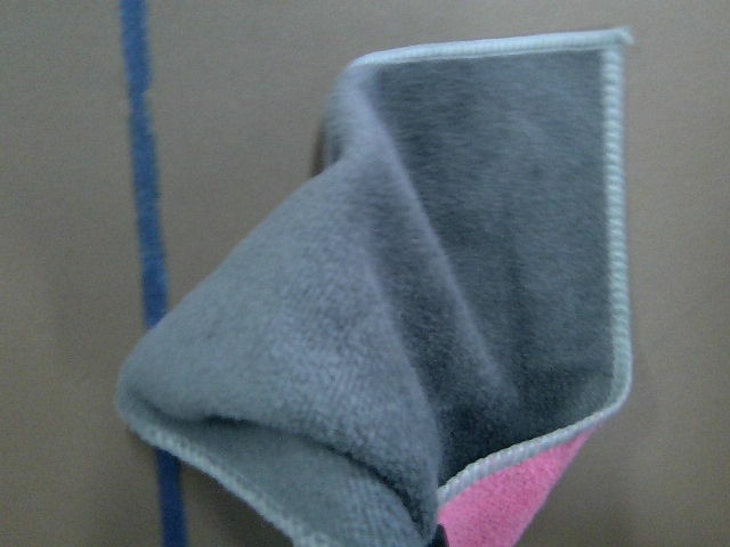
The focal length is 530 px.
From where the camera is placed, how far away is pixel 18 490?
20.3 cm

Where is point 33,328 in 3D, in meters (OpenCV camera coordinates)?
(-0.124, 0.021, 0.197)

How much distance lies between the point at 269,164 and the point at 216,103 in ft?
0.095

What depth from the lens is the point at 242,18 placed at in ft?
0.611

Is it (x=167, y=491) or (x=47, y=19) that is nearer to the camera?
(x=47, y=19)

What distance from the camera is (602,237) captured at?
200mm

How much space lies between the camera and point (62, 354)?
19.8 cm

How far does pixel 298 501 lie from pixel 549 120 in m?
0.156

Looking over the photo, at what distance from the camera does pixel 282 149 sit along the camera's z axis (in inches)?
7.53

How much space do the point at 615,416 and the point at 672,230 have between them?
75 mm

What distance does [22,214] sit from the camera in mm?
192

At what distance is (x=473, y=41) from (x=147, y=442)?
0.632 feet

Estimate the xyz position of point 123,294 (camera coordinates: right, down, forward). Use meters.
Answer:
(-0.090, 0.008, 0.196)

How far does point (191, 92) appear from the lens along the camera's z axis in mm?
189

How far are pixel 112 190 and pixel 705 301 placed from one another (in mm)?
227

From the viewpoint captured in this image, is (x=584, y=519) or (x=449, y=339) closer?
(x=449, y=339)

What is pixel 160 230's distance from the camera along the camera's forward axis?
0.194 m

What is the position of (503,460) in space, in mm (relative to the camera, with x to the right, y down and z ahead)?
(43, 60, 167)

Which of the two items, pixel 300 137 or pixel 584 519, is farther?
pixel 584 519

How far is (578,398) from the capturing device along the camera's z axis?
19.7 centimetres

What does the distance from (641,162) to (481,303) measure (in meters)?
0.080
